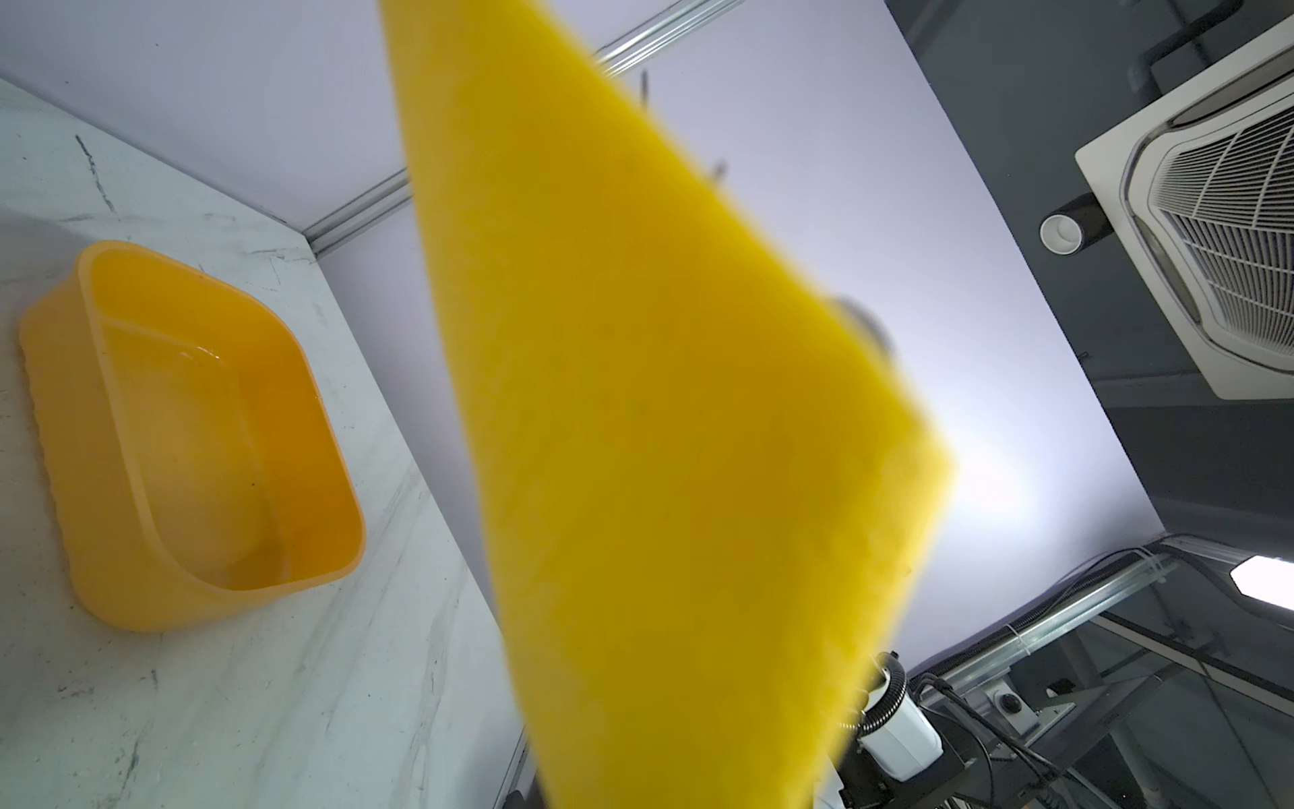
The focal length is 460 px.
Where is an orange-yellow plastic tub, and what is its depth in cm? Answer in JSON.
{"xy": [199, 481], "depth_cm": 34.1}
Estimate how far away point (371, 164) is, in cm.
66.2
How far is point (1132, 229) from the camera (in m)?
1.60
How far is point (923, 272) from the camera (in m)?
0.70
